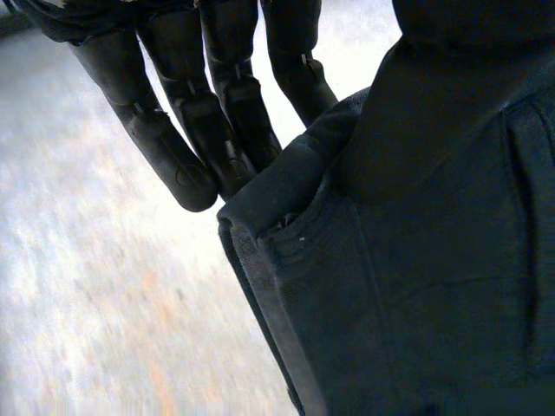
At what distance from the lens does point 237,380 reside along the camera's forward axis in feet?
1.65

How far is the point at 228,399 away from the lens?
1.606 ft

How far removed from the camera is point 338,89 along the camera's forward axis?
824mm

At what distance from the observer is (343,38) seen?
91.6cm
